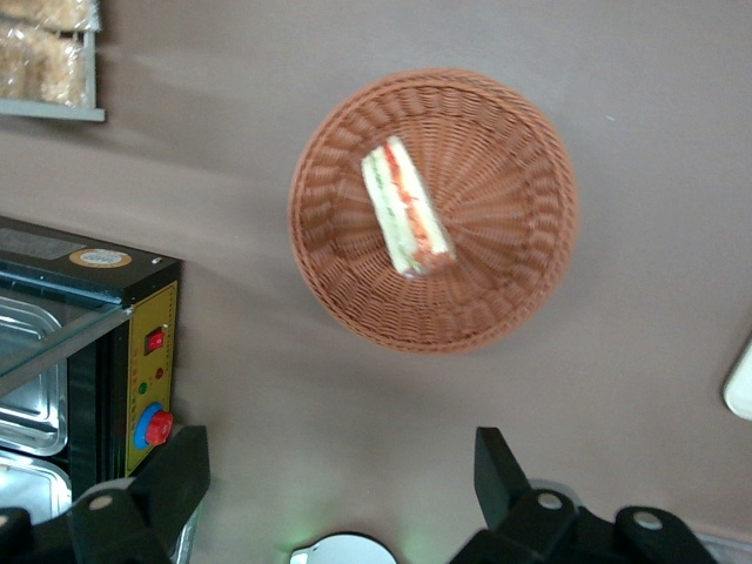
what's the forward distance to the sandwich from the fingertips along the tool axis
Use millimetres.
=> 277 mm
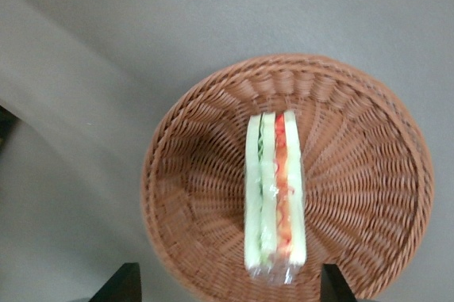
what's the forward distance to the sandwich @ x=274, y=197 from the fingertips along the tool axis
Use millimetres.
=> 104 mm
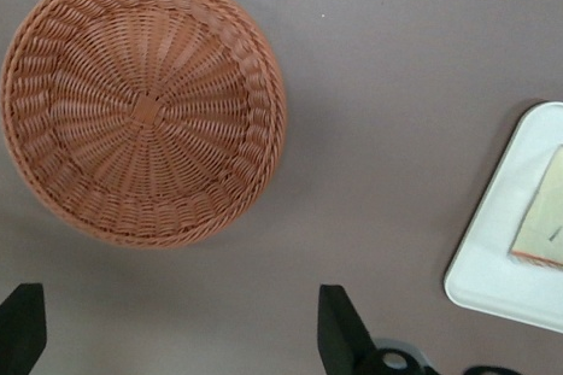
what's the forward distance to the reddish-brown wicker basket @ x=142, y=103 from the fingertips along the tool axis
Use millimetres.
=> 356 mm
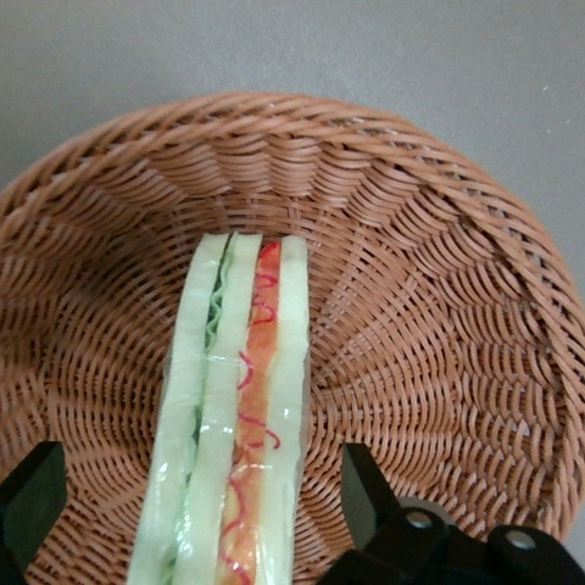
what's the forward distance to the basket @ x=68, y=294 from the fingertips along the tool axis
Use millimetres.
=> 75 mm
